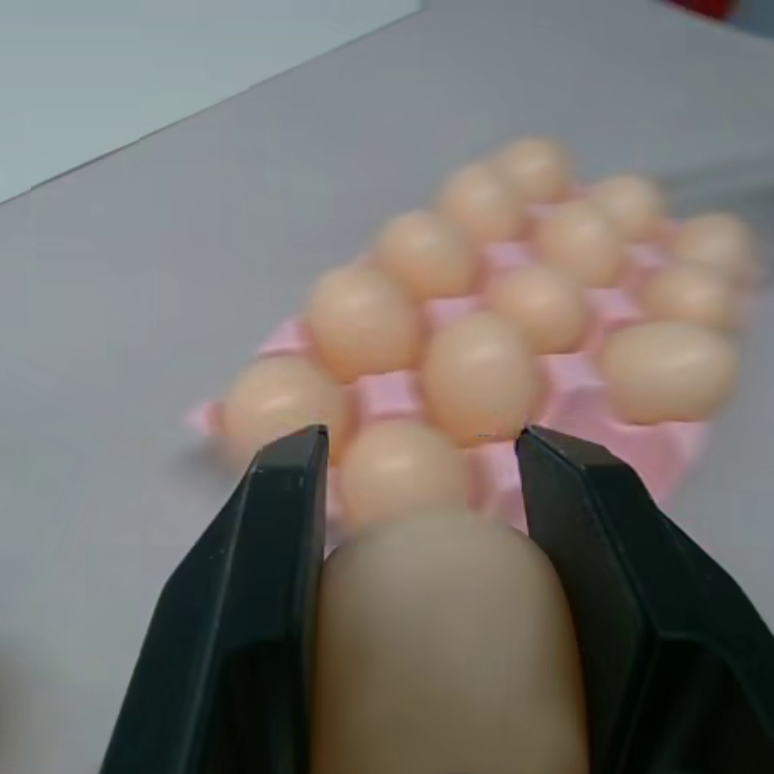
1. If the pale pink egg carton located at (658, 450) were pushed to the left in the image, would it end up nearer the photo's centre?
yes
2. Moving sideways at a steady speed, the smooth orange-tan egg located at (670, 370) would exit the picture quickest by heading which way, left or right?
right
